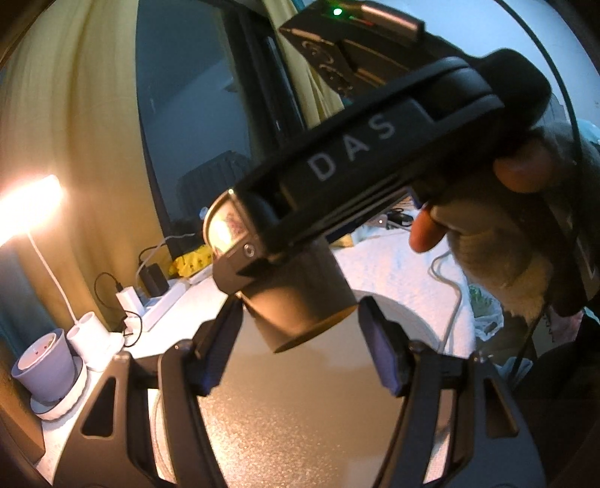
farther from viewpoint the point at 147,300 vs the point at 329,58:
The point at 147,300.
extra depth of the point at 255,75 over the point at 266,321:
93.0 centimeters.
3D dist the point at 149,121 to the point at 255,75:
66.7 centimeters.
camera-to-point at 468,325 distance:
17.8 centimeters.
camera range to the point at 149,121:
69.1 centimeters.
